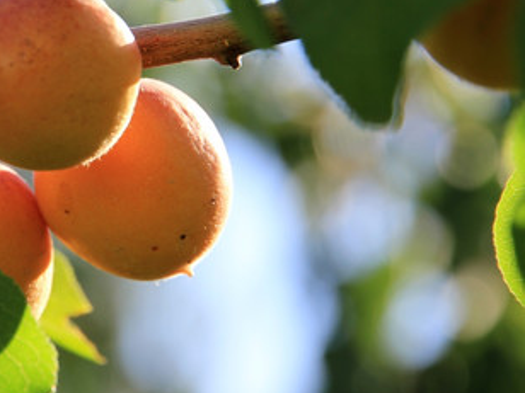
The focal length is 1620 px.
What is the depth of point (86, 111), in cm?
33.1
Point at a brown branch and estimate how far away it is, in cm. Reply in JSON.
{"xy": [203, 39], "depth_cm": 35.4}
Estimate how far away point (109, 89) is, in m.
0.332
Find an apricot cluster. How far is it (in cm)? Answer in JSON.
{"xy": [21, 116], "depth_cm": 33.2}
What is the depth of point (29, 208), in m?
0.392
